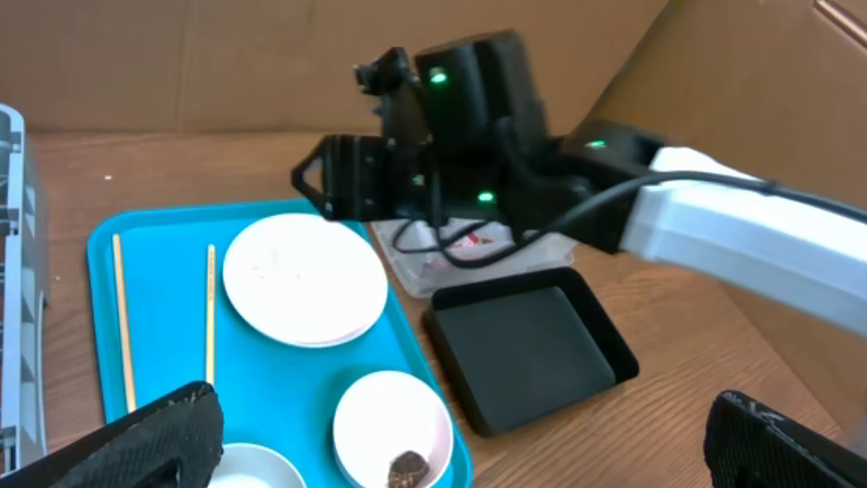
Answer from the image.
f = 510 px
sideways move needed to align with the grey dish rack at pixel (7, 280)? Left by 13.5 inches
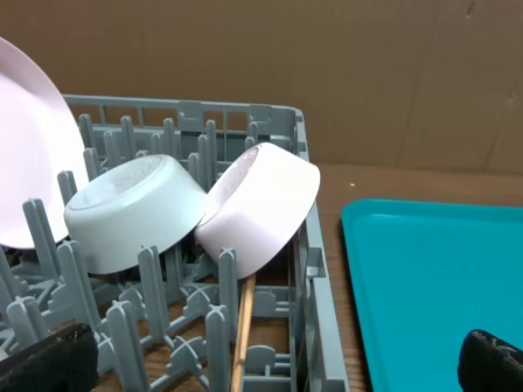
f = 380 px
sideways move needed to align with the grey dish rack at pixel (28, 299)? Left by 5.2 inches
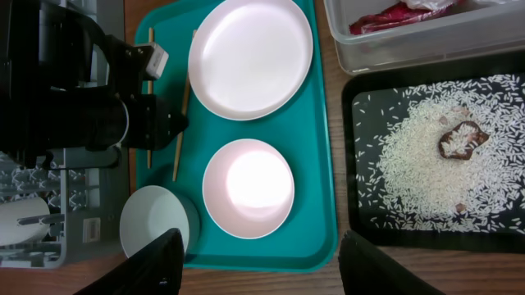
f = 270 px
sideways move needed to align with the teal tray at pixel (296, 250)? Right by 1.8 inches
